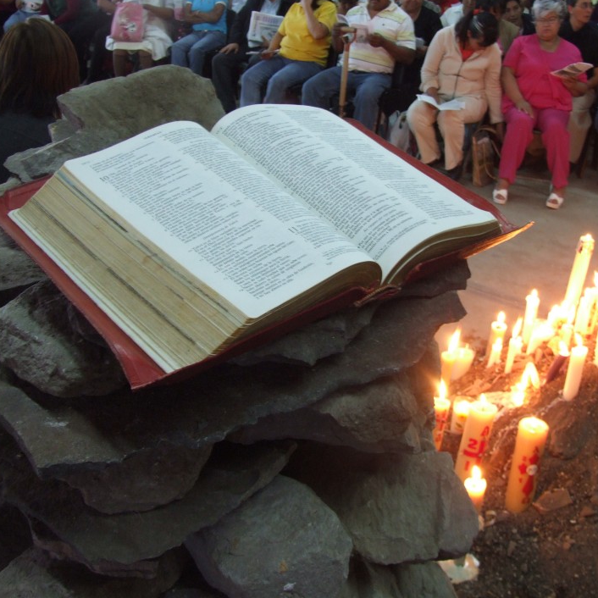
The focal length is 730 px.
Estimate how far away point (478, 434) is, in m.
2.205
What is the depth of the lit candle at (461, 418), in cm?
237.9
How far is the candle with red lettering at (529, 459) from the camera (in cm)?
215.0
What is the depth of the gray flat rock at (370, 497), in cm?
140.5
